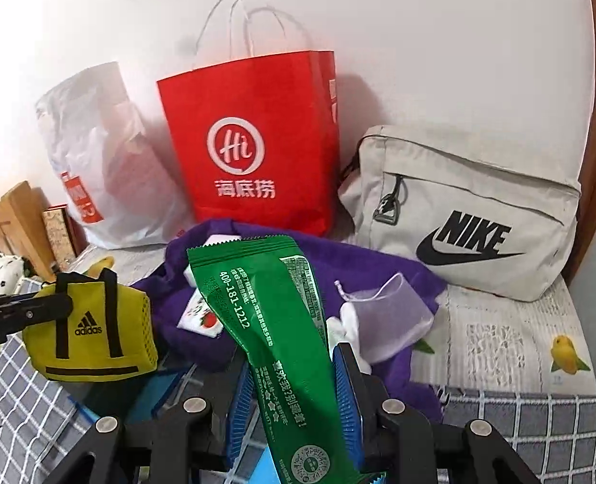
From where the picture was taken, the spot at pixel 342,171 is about 458 mm away.
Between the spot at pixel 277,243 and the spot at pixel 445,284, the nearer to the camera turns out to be the spot at pixel 277,243.
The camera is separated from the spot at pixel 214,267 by 120 mm.
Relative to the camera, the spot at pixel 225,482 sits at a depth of 186 mm.
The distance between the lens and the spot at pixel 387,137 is 349 mm.
